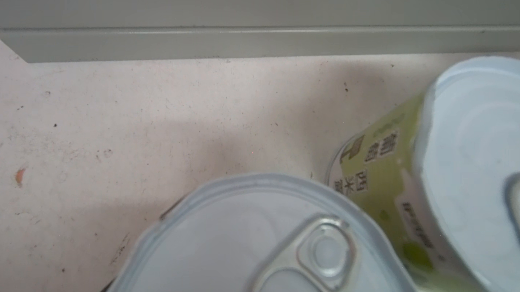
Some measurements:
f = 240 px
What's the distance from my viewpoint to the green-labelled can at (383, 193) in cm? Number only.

8.1

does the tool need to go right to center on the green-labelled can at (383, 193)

yes

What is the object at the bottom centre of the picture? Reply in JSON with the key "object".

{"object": "can with a ring-pull lid"}

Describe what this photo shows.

Two cans are seen from close above on a pale, speckled surface, and at least one has a ring-pull lid. One can has a green label with dark printing. A grey ledge or panel runs along the back of the surface.

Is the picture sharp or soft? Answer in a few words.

Rather soft and slightly blurry

